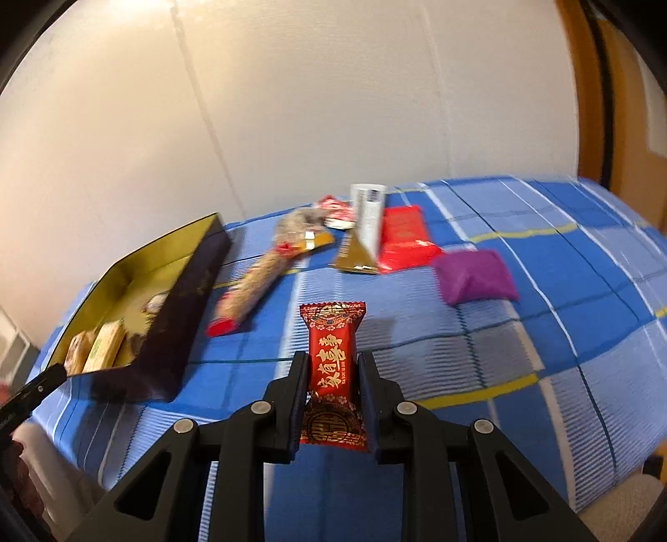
Does the red candy seen at (x=332, y=355) fall at a range of less than 10 inches from the camera? yes
Estimate how far from the lens the spot at pixel (x=196, y=275) is. 9.7 inches
What's the spatial distance between the red candy seen at (x=332, y=355) and the spot at pixel (x=207, y=212)? 17.8 inches
How much extra distance from the camera does the spot at pixel (x=166, y=420) have compared with the spot at pixel (x=457, y=419)? 1.5 inches
